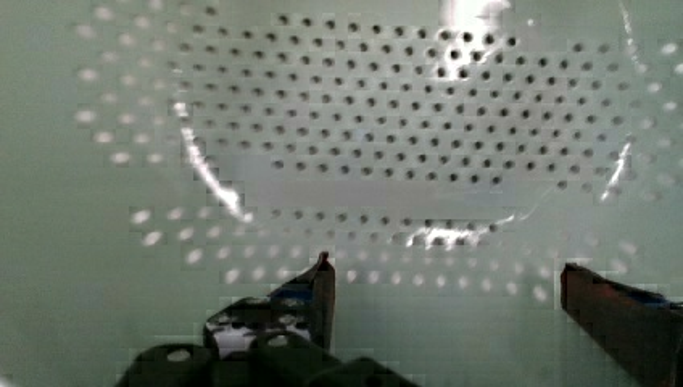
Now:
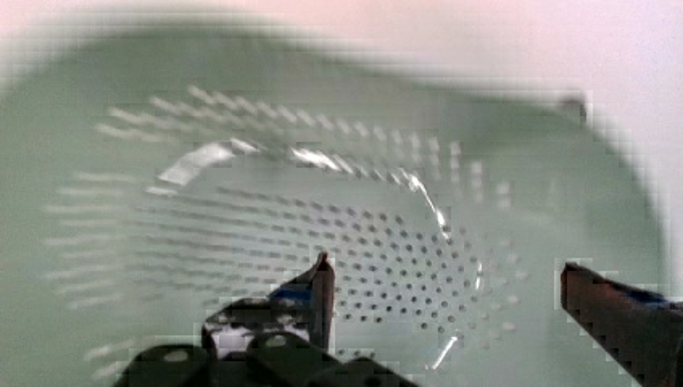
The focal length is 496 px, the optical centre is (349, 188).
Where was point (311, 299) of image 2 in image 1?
on the gripper
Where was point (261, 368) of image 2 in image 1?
on the gripper
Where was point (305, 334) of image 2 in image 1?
on the gripper
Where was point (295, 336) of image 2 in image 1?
on the gripper
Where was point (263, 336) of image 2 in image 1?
on the gripper
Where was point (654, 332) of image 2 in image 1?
on the gripper
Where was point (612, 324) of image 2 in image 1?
on the gripper
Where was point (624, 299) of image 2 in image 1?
on the gripper
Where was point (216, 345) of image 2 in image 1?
on the gripper
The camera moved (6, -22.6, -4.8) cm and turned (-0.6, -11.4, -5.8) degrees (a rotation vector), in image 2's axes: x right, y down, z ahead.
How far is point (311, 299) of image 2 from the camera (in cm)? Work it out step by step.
In image 1: it moves with the camera, so can't triangulate
Depth: about 12.7 cm
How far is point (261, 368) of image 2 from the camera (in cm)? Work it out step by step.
In image 1: it moves with the camera, so can't triangulate
Depth: about 9.9 cm
